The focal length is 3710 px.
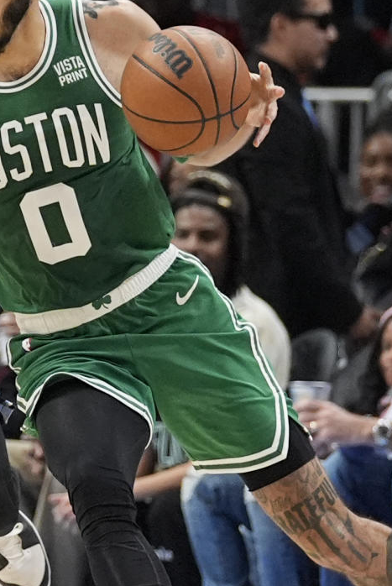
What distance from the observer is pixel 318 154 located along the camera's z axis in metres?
15.8

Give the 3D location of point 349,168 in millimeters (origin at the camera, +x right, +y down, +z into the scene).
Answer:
(828, -672, 20012)

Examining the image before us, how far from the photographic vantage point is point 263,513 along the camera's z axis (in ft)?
43.0

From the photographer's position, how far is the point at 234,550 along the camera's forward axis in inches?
530

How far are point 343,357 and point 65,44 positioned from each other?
6.45 metres

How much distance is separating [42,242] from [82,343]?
10.2 inches

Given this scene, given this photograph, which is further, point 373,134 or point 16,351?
point 373,134

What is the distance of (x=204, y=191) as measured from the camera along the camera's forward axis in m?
14.0

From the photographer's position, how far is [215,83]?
8.40m

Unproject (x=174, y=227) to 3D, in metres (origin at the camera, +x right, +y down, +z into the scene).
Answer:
(-0.05, -0.16, 9.12)

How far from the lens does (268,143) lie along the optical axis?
51.3 ft

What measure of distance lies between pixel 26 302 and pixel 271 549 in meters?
4.15

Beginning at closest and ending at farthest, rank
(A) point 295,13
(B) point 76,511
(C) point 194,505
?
(B) point 76,511
(C) point 194,505
(A) point 295,13

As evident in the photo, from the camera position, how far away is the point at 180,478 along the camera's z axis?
13995 mm

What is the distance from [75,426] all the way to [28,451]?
258 inches

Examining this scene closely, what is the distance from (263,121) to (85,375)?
2.38 ft

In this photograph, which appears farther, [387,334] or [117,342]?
[387,334]

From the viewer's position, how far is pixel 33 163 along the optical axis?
28.7ft

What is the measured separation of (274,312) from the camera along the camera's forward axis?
46.2ft

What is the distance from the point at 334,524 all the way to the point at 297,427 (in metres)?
0.26

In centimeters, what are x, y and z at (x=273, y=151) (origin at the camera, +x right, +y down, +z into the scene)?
(33, -60, 1566)

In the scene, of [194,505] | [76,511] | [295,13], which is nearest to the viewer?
[76,511]

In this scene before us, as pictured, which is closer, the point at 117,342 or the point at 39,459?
the point at 117,342
